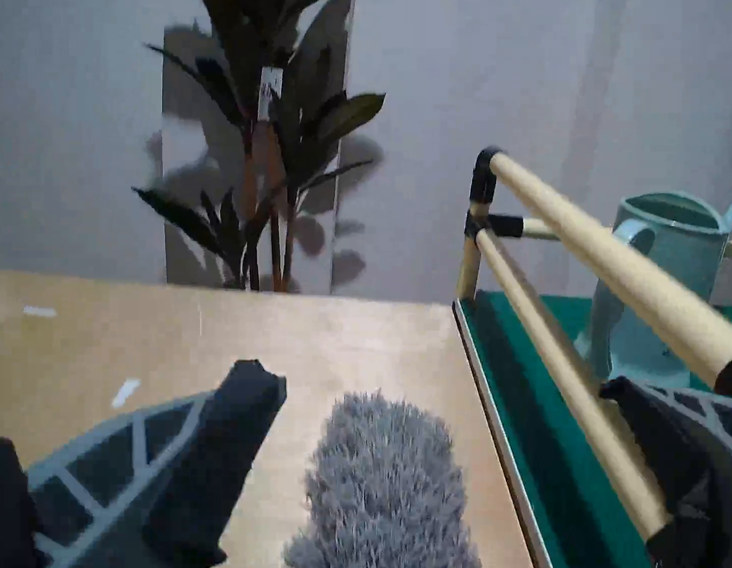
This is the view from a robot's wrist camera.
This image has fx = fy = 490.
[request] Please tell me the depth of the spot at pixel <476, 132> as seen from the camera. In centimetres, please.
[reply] 158.4 cm.
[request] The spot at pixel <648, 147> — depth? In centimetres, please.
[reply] 142.6 cm.
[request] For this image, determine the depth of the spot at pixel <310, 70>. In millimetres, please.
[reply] 1297 mm.
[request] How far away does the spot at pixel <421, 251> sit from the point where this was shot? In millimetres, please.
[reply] 1756 mm.
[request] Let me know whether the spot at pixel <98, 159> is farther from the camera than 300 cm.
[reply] No.
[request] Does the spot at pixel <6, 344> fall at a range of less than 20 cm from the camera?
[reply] No.
